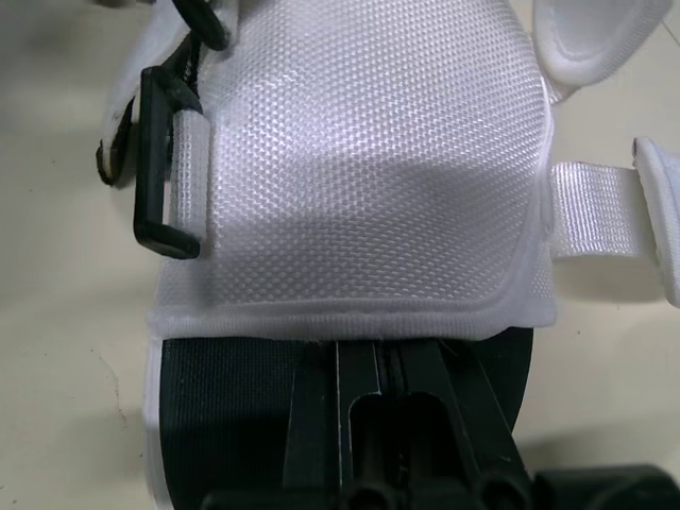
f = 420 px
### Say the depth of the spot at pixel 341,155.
7.4 cm.

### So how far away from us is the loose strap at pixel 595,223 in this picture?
10.5 cm.

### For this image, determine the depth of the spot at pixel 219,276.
7.4 cm.

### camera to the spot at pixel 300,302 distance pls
7.0 cm.

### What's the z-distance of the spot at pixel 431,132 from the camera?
7.9 cm.

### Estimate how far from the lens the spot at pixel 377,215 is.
7.4 cm.

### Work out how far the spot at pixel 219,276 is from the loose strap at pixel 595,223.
9.3 cm.

